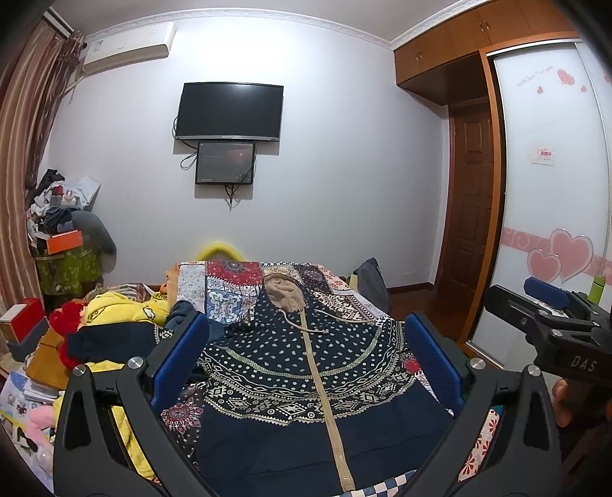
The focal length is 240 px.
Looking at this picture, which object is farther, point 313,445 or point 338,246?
point 338,246

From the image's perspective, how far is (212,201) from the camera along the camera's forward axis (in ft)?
4.801

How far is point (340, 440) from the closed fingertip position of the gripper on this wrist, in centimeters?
24.7

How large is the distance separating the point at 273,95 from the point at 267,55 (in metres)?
0.384

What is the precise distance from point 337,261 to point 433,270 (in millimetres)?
1159

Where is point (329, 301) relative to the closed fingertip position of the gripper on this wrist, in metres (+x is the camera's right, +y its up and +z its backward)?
(0.085, -0.162, -0.708)

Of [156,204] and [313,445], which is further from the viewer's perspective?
[156,204]

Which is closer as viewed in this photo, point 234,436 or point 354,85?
point 234,436

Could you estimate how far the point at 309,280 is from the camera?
0.914 metres

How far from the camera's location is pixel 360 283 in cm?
174.9

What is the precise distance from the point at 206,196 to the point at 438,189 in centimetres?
207.0

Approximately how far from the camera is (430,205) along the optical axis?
2.014 m

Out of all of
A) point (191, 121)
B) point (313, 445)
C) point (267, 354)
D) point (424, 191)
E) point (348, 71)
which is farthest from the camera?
point (424, 191)

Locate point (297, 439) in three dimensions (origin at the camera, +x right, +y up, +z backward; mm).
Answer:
(-11, -262, -240)

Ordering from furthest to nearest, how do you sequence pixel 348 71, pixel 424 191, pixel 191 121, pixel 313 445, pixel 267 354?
1. pixel 424 191
2. pixel 348 71
3. pixel 191 121
4. pixel 267 354
5. pixel 313 445

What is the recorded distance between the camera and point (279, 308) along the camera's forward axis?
0.681m

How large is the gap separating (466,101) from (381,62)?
86.0 cm

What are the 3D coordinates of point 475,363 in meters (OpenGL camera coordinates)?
(0.063, -0.043, -0.062)

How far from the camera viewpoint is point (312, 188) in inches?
64.63

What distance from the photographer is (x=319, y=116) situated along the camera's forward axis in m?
1.513

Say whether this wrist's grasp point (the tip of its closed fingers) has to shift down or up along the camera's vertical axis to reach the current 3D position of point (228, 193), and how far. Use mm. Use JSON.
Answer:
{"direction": "up", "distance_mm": 400}

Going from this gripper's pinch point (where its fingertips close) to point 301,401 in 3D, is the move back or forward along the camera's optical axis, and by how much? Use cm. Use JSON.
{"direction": "forward", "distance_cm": 19.5}

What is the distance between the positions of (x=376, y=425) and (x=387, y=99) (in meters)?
2.128

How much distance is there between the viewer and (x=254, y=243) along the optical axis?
5.320ft

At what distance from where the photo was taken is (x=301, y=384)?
1.285 ft

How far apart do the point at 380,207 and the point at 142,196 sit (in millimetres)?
1819

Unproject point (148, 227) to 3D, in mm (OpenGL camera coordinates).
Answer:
(-1096, 141, -1358)
